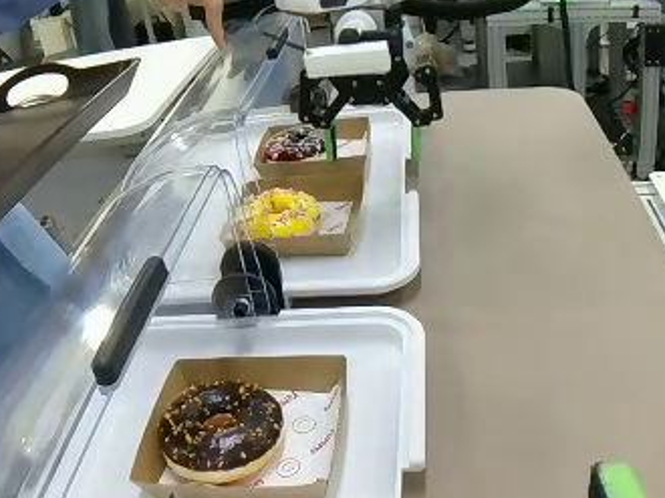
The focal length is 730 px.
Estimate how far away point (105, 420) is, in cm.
57.3
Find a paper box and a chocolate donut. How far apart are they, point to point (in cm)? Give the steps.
Paper box: pixel (309, 380), depth ≈ 57.2 cm
Chocolate donut: pixel (224, 426), depth ≈ 52.3 cm
Offset across the image ≈ 6.7 cm
Depth offset = 57.2 - 52.3 = 4.9 cm
Distance = √(offset across the image² + depth offset²) = √(6.7² + 4.9²) = 8.3 cm
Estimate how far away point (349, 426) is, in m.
0.54
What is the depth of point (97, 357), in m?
0.33
